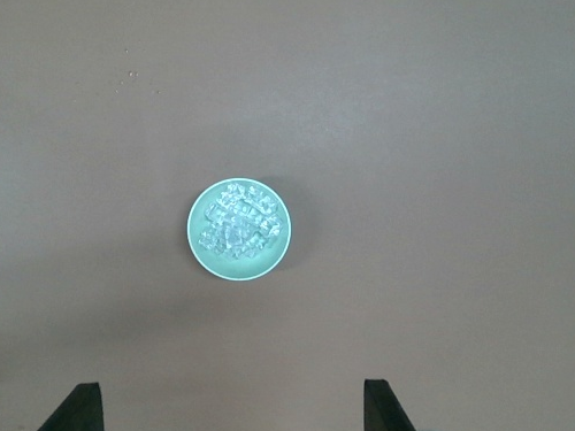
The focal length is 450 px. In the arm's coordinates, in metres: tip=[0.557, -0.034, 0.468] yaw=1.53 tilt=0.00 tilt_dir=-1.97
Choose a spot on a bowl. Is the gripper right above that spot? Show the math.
Bowl: at (202, 246)
Going straight down, the gripper lands at: (252, 234)
Error right in the image ≈ -0.065 m
Error up in the image ≈ -0.015 m
Image right, in the arm's axes = (cos(yaw), sin(yaw)) = (cos(1.53), sin(1.53)) = (0.041, 0.999)
Image up, in the arm's axes = (-sin(yaw), cos(yaw)) = (-0.999, 0.041)
Move = error right × image right + error up × image up = -0.065 × (0.041, 0.999) + (-0.015) × (-0.999, 0.041) = (0.012, -0.066) m
Target = tip + move = (0.557, -0.034) + (0.012, -0.066) = (0.569, -0.100) m
Distance to move = √(0.012² + (-0.066)²) = 0.067 m
Lined up (within 0.02 m)? 0.067 ≥ 0.02, so no
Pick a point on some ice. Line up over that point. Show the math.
Ice: at (238, 225)
Going straight down, the gripper lands at: (252, 234)
Error right in the image ≈ -0.017 m
Error up in the image ≈ 0.011 m
Image right, in the arm's axes = (cos(yaw), sin(yaw)) = (cos(1.53), sin(1.53)) = (0.041, 0.999)
Image up, in the arm's axes = (-sin(yaw), cos(yaw)) = (-0.999, 0.041)
Move = error right × image right + error up × image up = -0.017 × (0.041, 0.999) + 0.011 × (-0.999, 0.041) = (-0.012, -0.017) m
Target = tip + move = (0.557, -0.034) + (-0.012, -0.017) = (0.545, -0.051) m
Distance to move = √((-0.012)² + (-0.017)²) = 0.021 m
Lined up before the move (within 0.02 m)? 0.021 ≥ 0.02, so no
